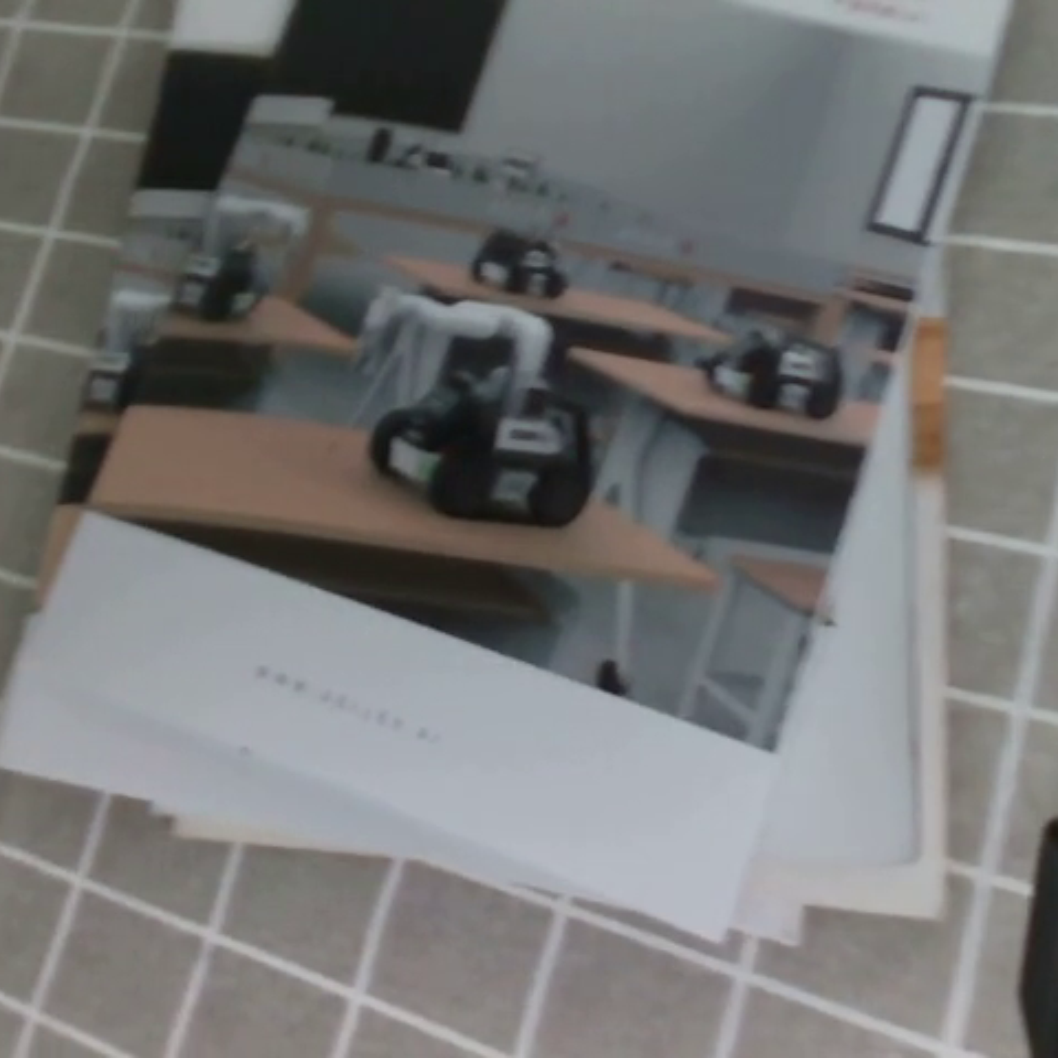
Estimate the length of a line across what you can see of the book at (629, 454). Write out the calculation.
True size ≈ 25.5 cm
Endpoints: (80, 418), (940, 475)
Size in the image = √((940 − 80)² + (475 − 418)²) = 862 px
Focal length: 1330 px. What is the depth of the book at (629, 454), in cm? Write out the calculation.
Depth = focal length × true size / size in the image = 1330 × 25.5 / 862 = 39.3 cm
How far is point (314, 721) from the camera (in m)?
0.357
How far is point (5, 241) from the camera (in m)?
0.459
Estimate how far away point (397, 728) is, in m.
0.350
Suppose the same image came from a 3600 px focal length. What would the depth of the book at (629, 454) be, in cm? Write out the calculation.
Depth = focal length × true size / size in the image = 3600 × 25.5 / 862 = 106.5 cm
